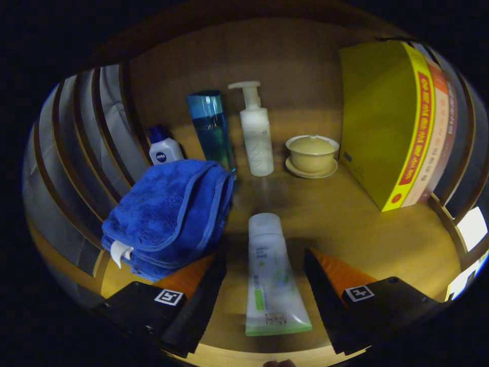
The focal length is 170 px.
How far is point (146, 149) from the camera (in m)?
0.27
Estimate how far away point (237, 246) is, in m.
0.20
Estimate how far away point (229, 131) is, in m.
0.28
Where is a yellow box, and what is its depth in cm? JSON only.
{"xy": [381, 122], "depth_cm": 16.5}
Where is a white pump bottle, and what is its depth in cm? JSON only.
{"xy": [255, 132], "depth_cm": 25.5}
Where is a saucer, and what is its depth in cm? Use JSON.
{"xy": [311, 175], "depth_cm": 28.5}
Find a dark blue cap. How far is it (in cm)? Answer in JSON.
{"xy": [157, 133], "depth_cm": 24.3}
